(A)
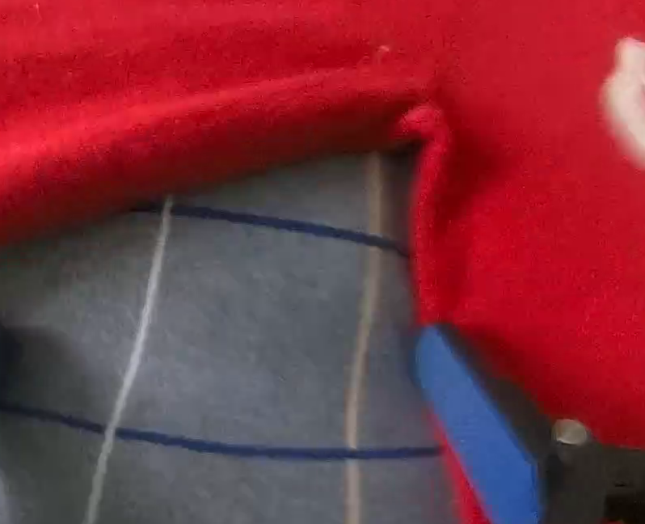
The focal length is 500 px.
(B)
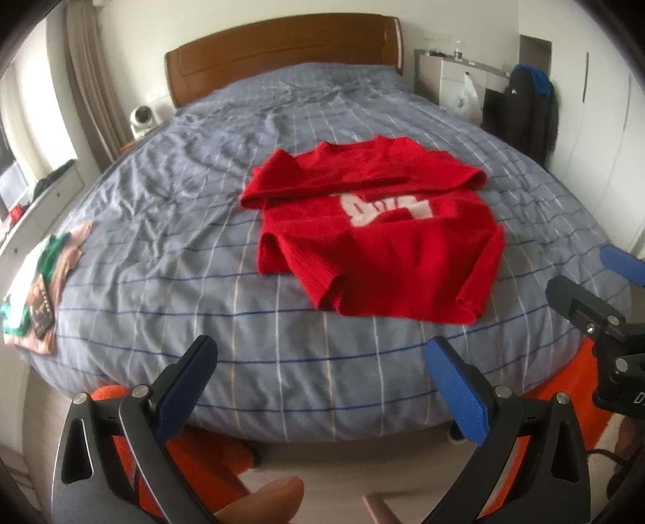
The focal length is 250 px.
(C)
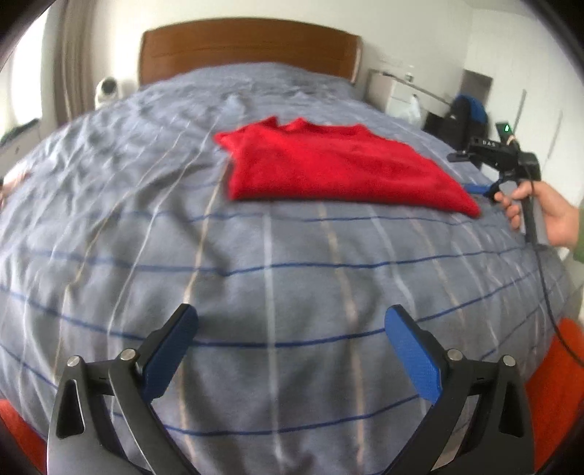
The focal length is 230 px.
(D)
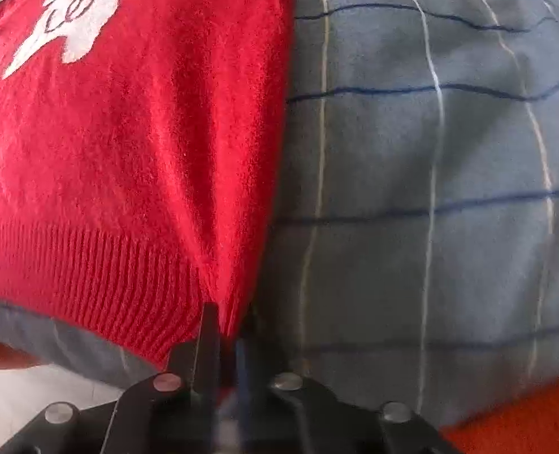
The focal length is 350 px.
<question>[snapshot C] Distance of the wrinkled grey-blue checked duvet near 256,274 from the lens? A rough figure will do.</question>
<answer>0.14 meters</answer>
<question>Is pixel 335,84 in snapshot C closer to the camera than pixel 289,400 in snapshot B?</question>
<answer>no</answer>
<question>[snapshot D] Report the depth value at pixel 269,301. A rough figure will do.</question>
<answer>0.13 meters</answer>
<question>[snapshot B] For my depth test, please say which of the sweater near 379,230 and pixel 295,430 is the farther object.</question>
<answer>the sweater near 379,230</answer>
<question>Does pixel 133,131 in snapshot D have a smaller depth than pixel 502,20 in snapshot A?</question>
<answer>yes</answer>
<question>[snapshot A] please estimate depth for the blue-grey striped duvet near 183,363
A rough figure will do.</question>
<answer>0.09 meters</answer>
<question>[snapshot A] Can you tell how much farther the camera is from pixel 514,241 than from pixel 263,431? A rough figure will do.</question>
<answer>0.03 meters</answer>
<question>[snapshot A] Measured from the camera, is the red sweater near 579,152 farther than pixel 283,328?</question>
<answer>yes</answer>
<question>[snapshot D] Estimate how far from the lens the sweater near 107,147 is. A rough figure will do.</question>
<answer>0.15 meters</answer>
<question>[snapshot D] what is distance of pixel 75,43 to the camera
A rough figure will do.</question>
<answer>0.19 meters</answer>
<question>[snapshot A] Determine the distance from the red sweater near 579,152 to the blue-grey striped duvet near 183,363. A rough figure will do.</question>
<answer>0.14 meters</answer>
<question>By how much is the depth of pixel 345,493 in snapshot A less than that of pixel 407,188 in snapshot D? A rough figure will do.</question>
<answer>0.04 meters</answer>
